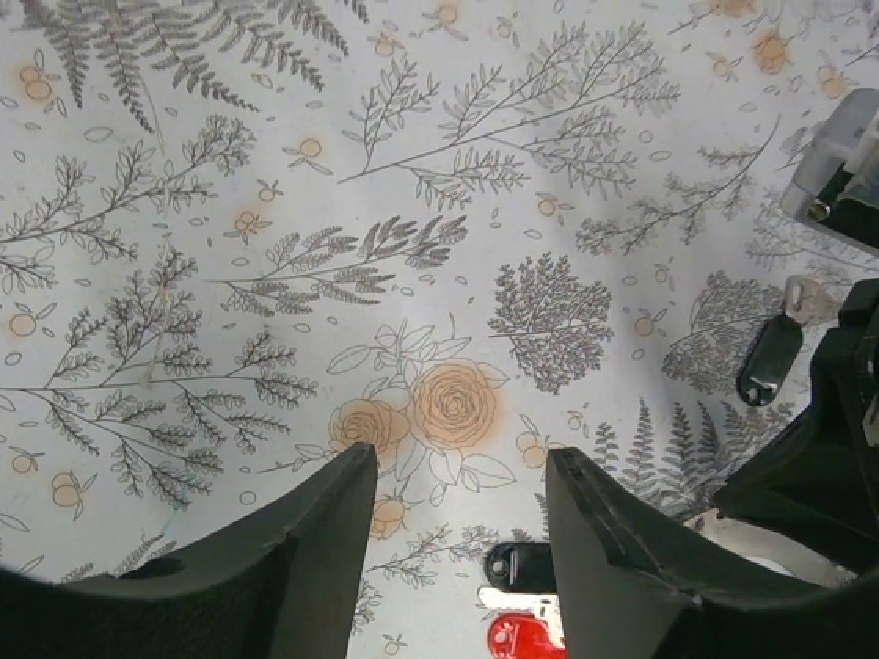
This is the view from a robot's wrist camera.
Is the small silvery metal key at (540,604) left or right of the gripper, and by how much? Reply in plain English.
34 millimetres right, roughly.
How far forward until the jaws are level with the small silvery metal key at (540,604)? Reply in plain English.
About 18 millimetres, forward only.
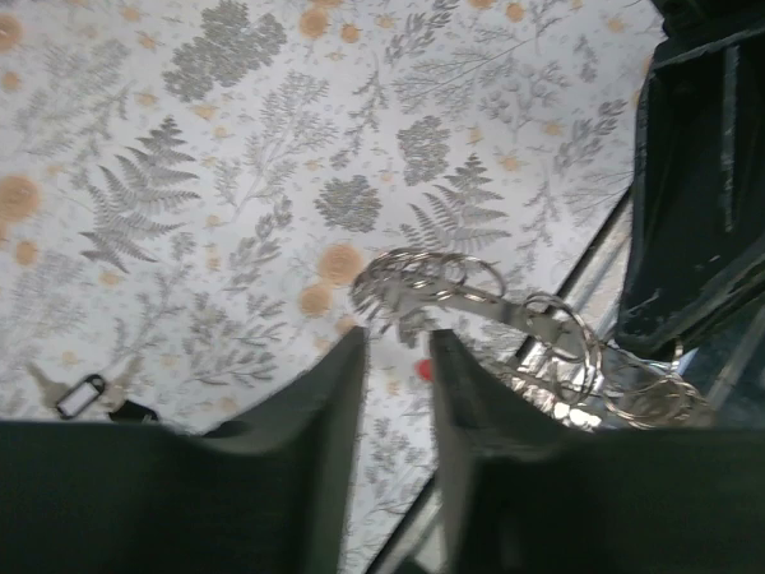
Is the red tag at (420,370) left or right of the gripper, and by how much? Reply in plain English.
16 millimetres right, roughly.
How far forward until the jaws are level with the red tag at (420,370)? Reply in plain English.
About 143 millimetres, forward only.
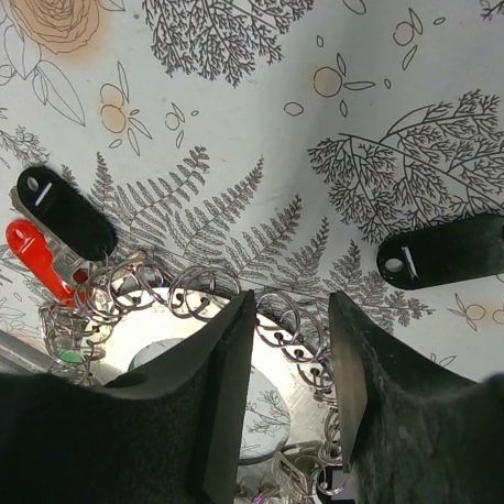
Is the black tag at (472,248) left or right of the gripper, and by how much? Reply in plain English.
60 millimetres right, roughly.
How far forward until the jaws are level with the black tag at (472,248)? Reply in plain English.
About 9 millimetres, forward only.
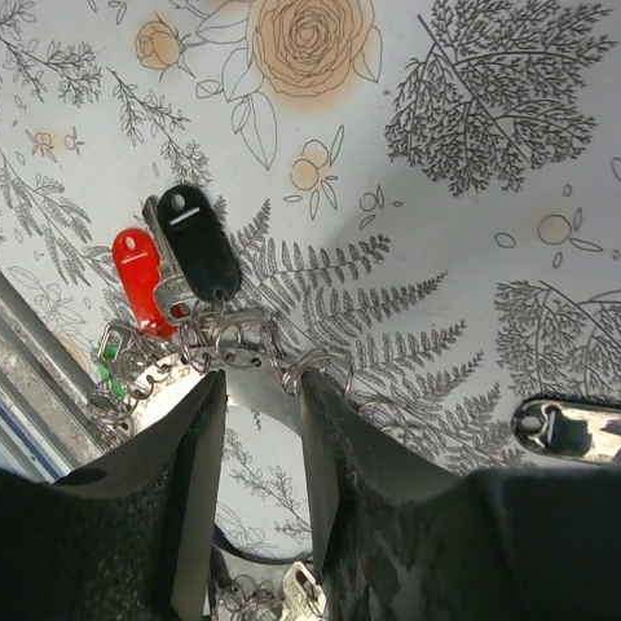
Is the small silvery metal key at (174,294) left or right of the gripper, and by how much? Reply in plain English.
38 millimetres left, roughly.
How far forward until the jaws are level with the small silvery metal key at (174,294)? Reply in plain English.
About 60 millimetres, forward only.
